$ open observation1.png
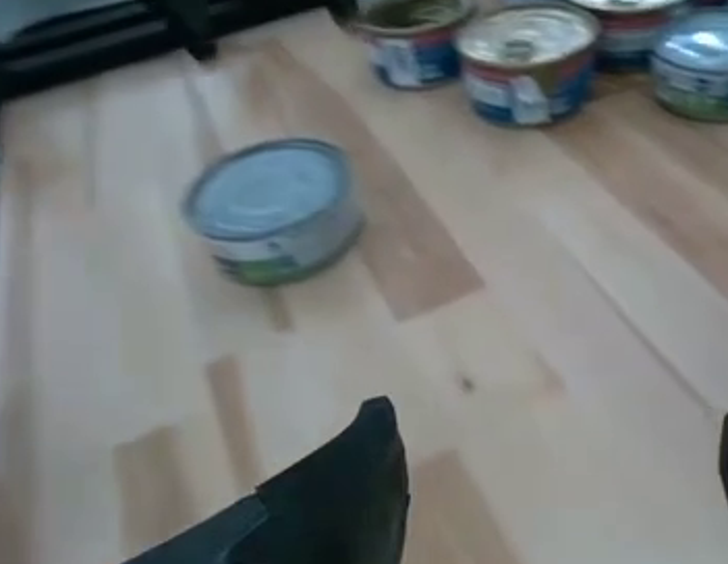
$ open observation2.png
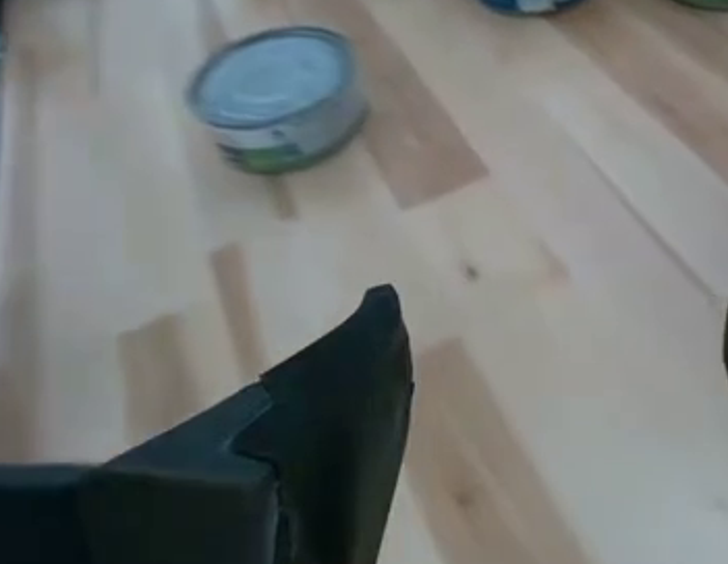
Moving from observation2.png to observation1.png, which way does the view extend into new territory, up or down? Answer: Up.
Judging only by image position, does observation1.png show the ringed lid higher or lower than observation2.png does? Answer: Lower.
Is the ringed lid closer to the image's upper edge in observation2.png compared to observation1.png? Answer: Yes.
